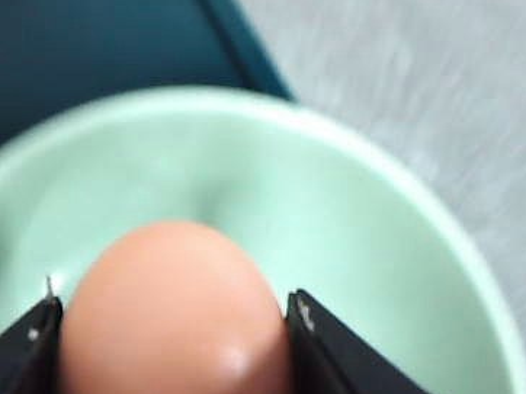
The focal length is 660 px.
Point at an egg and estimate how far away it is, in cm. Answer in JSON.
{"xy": [176, 367], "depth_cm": 10.3}
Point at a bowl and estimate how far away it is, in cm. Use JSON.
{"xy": [394, 246], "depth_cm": 16.0}
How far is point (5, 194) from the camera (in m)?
0.144
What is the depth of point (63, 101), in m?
0.201
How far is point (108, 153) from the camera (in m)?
0.153
